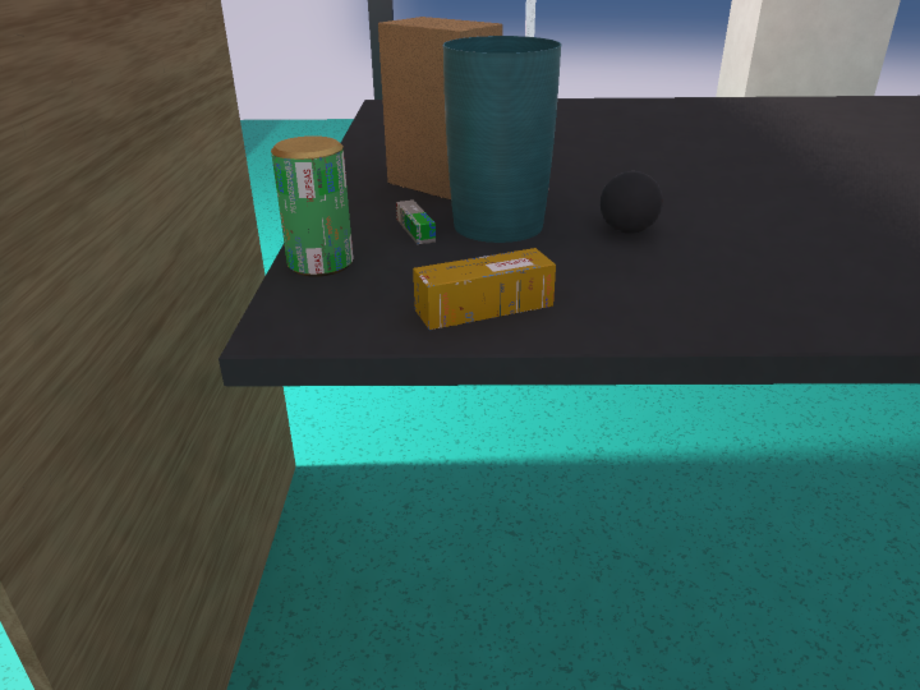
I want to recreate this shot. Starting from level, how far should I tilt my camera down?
around 31°
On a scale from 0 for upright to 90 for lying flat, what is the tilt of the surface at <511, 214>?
around 5°
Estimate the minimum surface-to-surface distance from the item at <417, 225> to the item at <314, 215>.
around 74 mm
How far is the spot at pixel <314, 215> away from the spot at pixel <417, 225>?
around 128 mm
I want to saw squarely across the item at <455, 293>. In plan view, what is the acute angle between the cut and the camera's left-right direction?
around 69°
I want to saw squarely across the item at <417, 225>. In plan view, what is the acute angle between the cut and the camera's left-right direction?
around 20°
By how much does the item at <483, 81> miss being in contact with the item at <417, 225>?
around 30 mm
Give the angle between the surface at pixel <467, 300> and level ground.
around 90°
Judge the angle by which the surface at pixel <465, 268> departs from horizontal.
around 0°
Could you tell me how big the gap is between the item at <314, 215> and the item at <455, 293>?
around 111 mm
